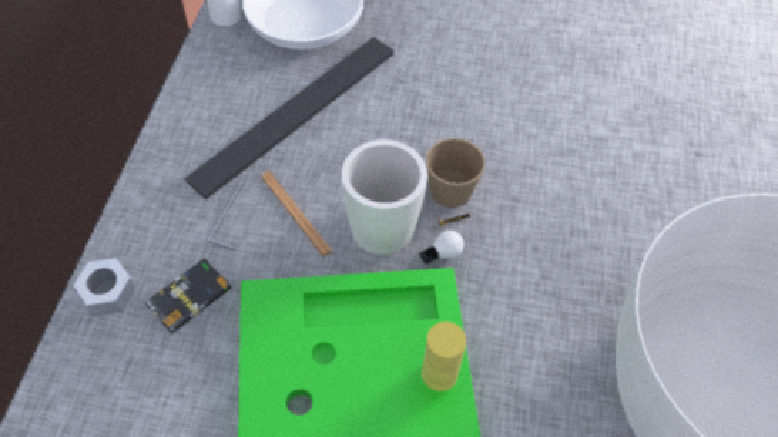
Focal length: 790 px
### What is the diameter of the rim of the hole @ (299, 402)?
2.0cm

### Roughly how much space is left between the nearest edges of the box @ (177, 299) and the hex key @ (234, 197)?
1.7cm

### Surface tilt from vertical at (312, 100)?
89 degrees

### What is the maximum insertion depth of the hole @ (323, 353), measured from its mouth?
0.6cm

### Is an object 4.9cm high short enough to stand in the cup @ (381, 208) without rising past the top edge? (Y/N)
Y

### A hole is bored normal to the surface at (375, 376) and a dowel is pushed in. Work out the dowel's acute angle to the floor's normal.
0 degrees

